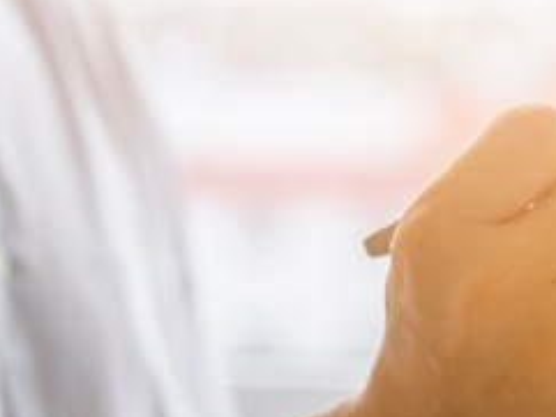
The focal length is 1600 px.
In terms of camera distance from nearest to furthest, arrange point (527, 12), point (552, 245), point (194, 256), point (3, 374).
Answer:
point (552, 245) < point (3, 374) < point (194, 256) < point (527, 12)

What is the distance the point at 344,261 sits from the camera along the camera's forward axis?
5.23ft

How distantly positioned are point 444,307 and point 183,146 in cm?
107

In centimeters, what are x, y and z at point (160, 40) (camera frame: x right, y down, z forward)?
(-12, -17, 163)

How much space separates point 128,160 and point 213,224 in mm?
372

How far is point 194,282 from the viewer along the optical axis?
126cm

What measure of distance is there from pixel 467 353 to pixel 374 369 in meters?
0.07

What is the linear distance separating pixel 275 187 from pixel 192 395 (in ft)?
1.40

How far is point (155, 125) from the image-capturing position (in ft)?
4.23

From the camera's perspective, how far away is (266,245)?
1612 millimetres

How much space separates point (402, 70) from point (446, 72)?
0.04 meters

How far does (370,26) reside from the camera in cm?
155

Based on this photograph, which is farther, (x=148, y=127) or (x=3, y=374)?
(x=148, y=127)

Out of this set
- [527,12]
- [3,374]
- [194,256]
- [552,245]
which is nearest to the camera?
[552,245]

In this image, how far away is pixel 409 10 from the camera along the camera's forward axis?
5.04ft

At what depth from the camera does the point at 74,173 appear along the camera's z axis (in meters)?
1.20

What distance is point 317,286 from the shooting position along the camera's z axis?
160 cm

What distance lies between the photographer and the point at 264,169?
5.29 feet

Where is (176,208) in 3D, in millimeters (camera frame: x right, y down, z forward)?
(-81, 0, 1275)

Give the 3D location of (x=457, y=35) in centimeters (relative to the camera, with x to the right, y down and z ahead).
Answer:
(17, -16, 152)

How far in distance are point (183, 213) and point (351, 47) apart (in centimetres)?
36

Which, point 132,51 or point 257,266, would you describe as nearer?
point 132,51
